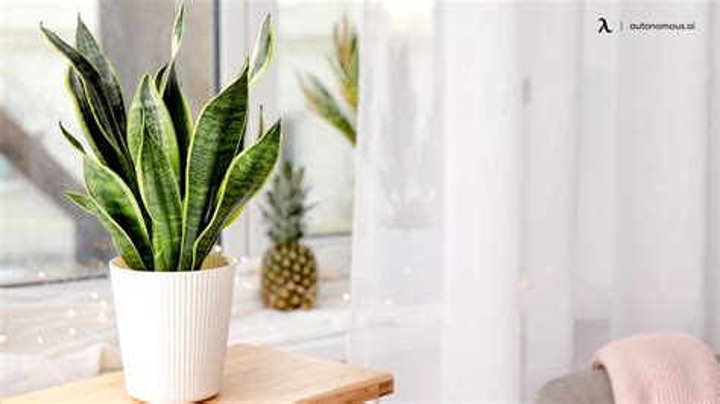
1. Judging by the image, how wide do you think the snake plant at pixel (163,152) is?
a. 0.30 m b. 0.07 m c. 0.18 m d. 0.11 m
a. 0.30 m
2. In this image, is the snake plant leaf at pixel (211,158) narrower than 0.03 m?
a. No b. Yes
a. No
3. Measure longest side of the pineapple at pixel (286,245).
a. 0.28 m b. 0.41 m c. 0.59 m
a. 0.28 m
4. wondering how long the snake plant leaf at pixel (211,158) is
a. 0.27 m b. 0.44 m
a. 0.27 m
5. Checking: how far is the snake plant leaf at pixel (211,158) from my camera right now?
a. 0.92 m b. 1.80 m c. 3.51 m
b. 1.80 m
